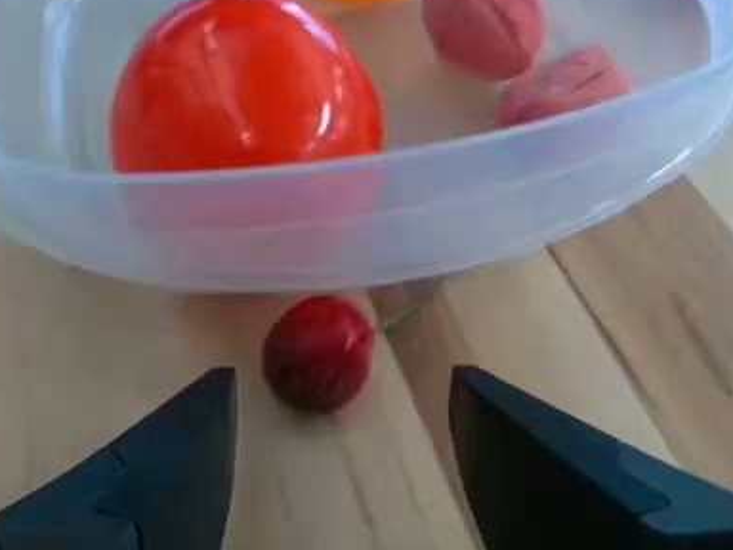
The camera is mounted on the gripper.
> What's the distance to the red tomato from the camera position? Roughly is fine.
The red tomato sits about 11 cm away.
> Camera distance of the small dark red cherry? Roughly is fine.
Maybe 13 cm.
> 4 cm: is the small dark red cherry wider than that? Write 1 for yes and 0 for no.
0
